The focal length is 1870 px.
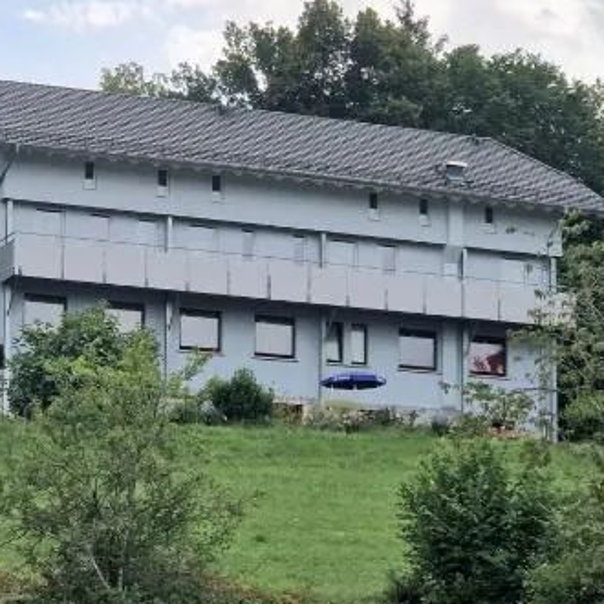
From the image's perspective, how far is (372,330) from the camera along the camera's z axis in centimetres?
5635

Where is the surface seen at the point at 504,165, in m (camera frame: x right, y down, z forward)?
(6.63, -4.48, 61.62)

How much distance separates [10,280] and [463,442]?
2796cm

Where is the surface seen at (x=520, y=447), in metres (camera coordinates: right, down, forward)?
(3.01, 2.01, 25.98)

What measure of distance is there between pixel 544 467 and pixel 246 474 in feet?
42.5

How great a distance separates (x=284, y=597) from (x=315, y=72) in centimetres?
5227

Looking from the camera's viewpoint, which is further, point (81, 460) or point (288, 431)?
point (288, 431)

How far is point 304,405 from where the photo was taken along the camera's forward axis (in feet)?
167

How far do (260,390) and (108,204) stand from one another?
31.5ft

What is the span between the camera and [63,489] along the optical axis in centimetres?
2244

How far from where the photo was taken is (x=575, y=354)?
957 inches

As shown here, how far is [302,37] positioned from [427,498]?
2027 inches

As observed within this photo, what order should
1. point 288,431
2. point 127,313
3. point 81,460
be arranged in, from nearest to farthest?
point 81,460 < point 288,431 < point 127,313

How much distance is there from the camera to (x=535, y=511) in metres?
24.7

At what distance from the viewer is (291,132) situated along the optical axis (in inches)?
2369

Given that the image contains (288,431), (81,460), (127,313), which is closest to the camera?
(81,460)

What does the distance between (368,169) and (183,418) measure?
3471 cm

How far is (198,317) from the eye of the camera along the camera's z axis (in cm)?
5429

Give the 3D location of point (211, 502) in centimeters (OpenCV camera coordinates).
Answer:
(-112, 248, 2314)

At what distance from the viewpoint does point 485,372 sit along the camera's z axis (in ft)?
189

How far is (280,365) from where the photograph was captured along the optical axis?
180ft

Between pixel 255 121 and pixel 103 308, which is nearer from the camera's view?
pixel 103 308

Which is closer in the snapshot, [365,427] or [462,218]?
[365,427]
